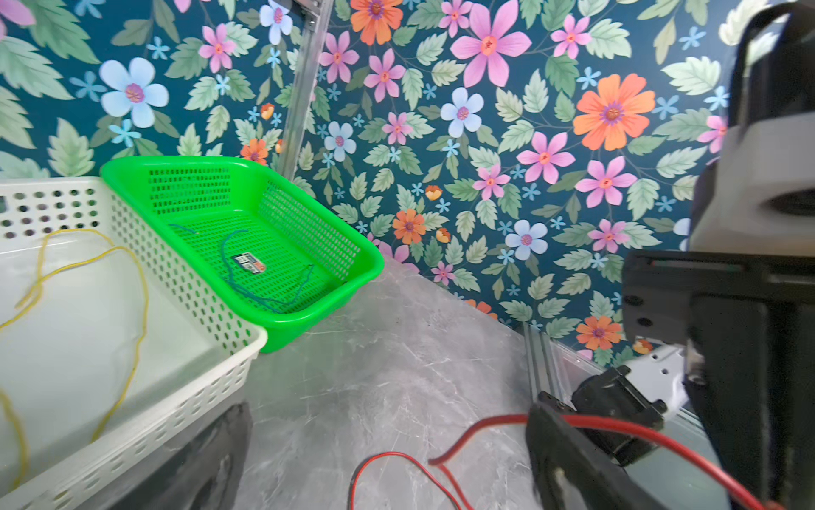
fingertips → the white basket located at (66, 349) = 0.388 metres
